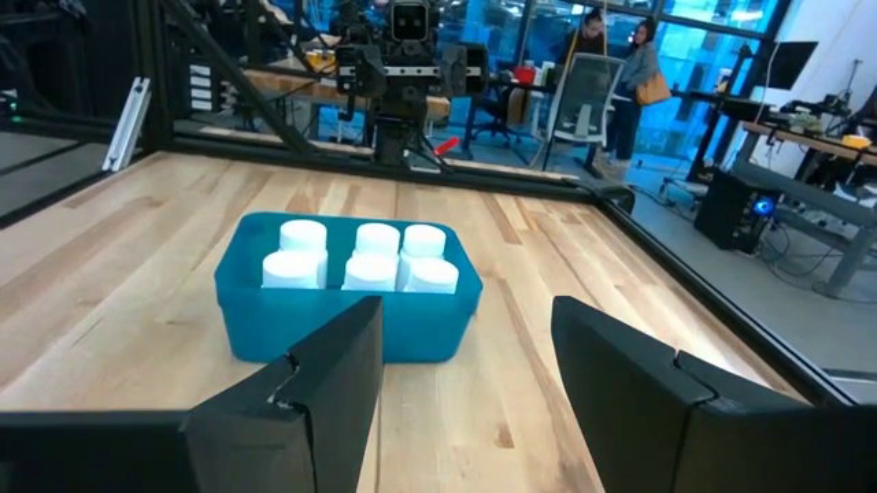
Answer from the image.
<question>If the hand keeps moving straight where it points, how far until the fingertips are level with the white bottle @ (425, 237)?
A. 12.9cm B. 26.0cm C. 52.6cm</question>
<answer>B</answer>
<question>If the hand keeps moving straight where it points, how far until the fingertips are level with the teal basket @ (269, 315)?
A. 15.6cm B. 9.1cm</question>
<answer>A</answer>
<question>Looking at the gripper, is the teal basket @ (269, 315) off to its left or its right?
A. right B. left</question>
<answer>B</answer>
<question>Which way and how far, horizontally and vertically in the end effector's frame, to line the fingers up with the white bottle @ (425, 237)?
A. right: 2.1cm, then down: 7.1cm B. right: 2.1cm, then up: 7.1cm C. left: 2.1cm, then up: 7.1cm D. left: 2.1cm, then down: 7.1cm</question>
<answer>D</answer>
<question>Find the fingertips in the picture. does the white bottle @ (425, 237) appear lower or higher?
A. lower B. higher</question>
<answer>B</answer>
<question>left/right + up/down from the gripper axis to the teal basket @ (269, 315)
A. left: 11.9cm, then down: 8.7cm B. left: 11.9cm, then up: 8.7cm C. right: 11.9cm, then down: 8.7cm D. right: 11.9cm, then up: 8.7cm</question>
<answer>A</answer>
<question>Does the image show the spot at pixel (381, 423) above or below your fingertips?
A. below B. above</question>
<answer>A</answer>
